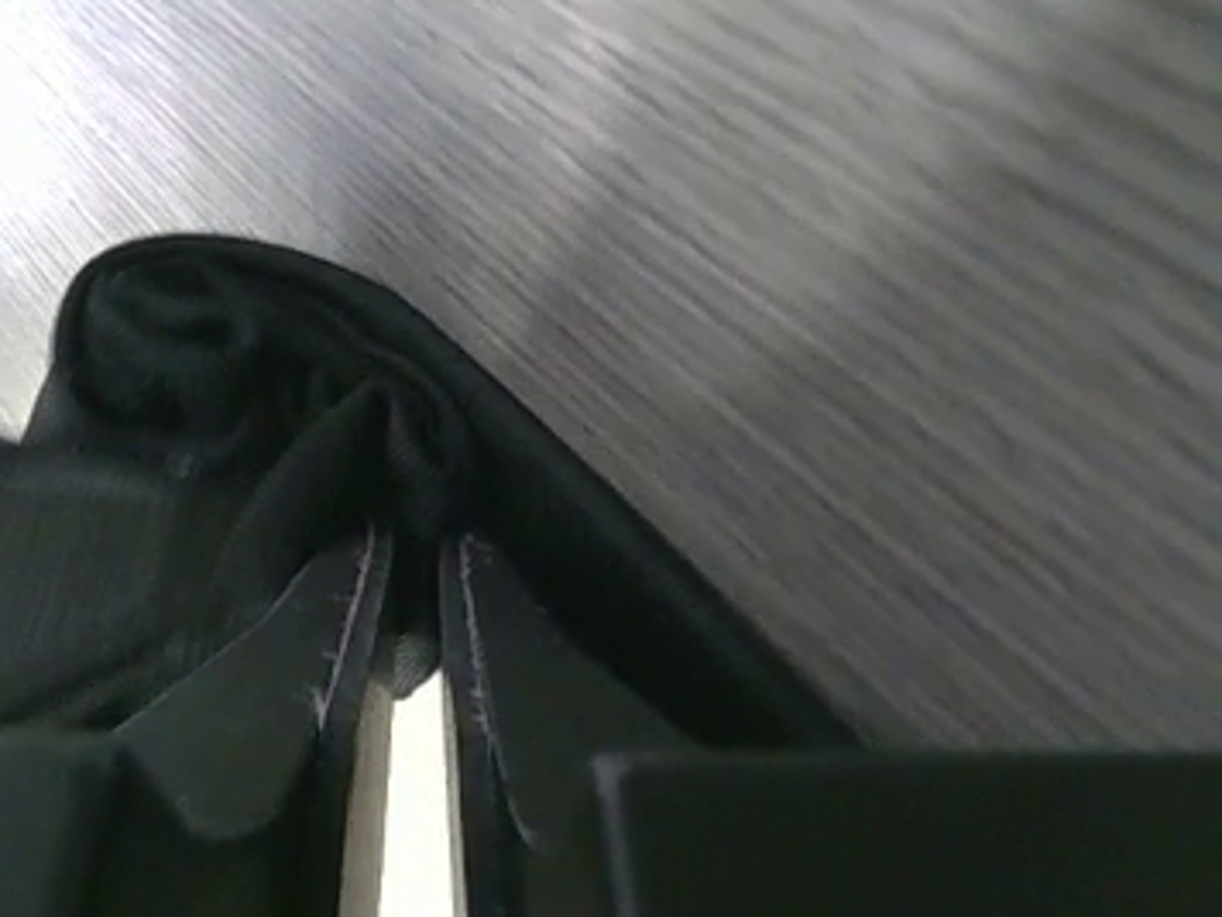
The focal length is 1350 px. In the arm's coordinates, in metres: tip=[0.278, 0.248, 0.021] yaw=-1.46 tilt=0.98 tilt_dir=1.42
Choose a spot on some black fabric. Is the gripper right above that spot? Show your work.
Black fabric: pixel (245, 362)
Spot straight below the gripper: (483, 507)
Gap right in the image ≈ -0.020 m
Gap up in the image ≈ 0.016 m
Image right, in the arm's axes = (cos(yaw), sin(yaw)) = (cos(-1.46), sin(-1.46)) = (0.111, -0.994)
Image up, in the arm's axes = (-sin(yaw), cos(yaw)) = (0.994, 0.111)
Move = gap right × image right + gap up × image up = -0.020 × (0.111, -0.994) + 0.016 × (0.994, 0.111) = (0.014, 0.022) m
Target = tip + move = (0.278, 0.248) + (0.014, 0.022) = (0.292, 0.270) m
Distance to move = √(0.014² + 0.022²) = 0.026 m
Lined up (within 0.02 m)? 0.026 ≥ 0.02, so no
